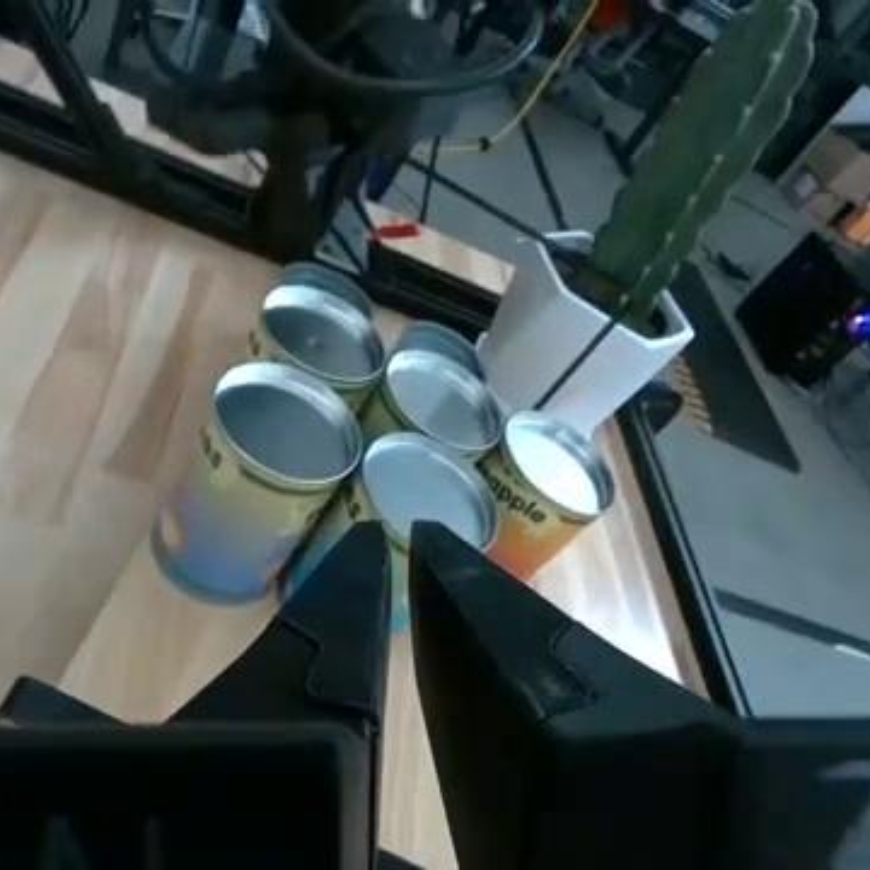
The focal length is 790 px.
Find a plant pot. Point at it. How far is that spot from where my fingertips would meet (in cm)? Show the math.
Where the fingertips would meet: at (413, 567), depth ≈ 10.9 cm
Plant pot: at (540, 337), depth ≈ 57.7 cm
Ahead = object depth − fingertip depth = 57.7 − 10.9 = 46.8 cm
Right of the fingertips ≈ 13.8 cm
Down from the fingertips ≈ -8.9 cm
Distance = √(ahead² + right² + down²) = √(46.8² + 13.8² + (-8.9)²) = 49.6 cm
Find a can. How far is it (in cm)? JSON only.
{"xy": [281, 445], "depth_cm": 31.9}
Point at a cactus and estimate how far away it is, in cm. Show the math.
Location: (726, 117)
Edges: (661, 125), (740, 177)
Size in the image = √((740 − 661)² + (177 − 125)²) = 95 px
True size ≈ 6.0 cm
Depth = focal length × true size / size in the image = 790 × 6.0 / 95 = 49.9 cm
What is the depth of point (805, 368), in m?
3.321
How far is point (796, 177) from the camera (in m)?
4.667
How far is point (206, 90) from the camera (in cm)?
33.3
